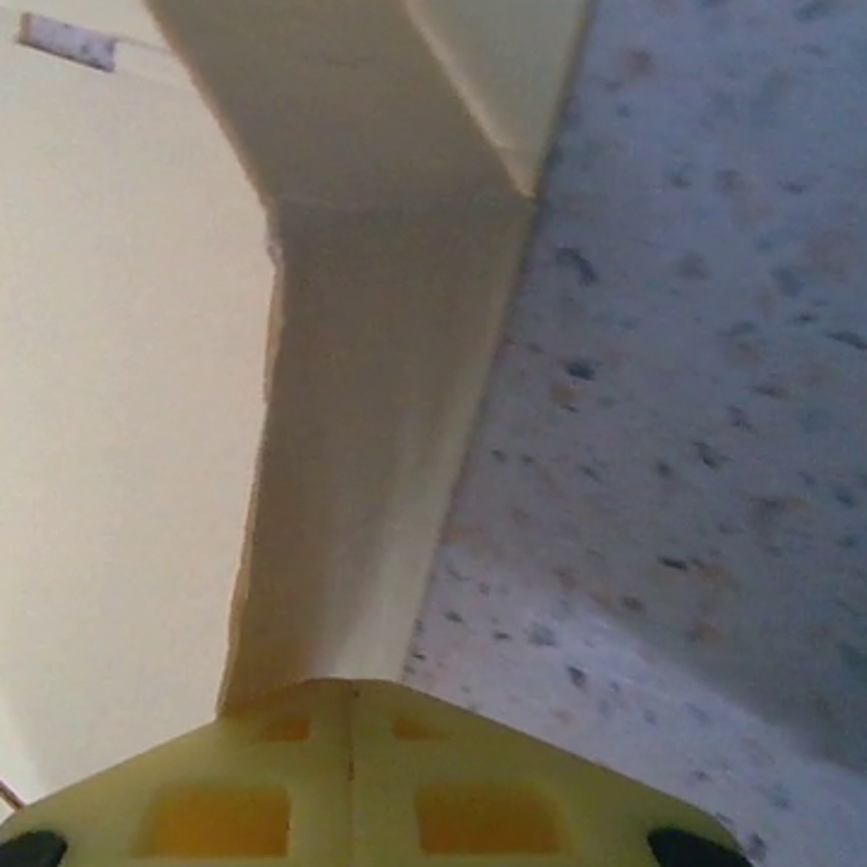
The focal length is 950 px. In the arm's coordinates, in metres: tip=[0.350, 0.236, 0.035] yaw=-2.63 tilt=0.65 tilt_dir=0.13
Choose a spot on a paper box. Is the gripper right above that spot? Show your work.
Paper box: pixel (54, 157)
Going straight down, the gripper lands at: (471, 626)
Gap right in the image: about -0.071 m
Gap up in the image: about 0.056 m
Image right, in the arm's axes = (cos(yaw), sin(yaw)) = (cos(-2.63), sin(-2.63)) = (-0.872, -0.490)
Image up, in the arm's axes = (-sin(yaw), cos(yaw)) = (0.490, -0.872)
Move = gap right * image right + gap up * image up = -0.071 * (-0.872, -0.490) + 0.056 * (0.490, -0.872) = (0.089, -0.014) m
Goal = tip + move = (0.350, 0.236) + (0.089, -0.014) = (0.439, 0.222) m
Length of the move = sqrt(0.089^2 + (-0.014)^2) = 0.090 m
Lined up (within 0.02 m)? 0.090 >= 0.02, so no
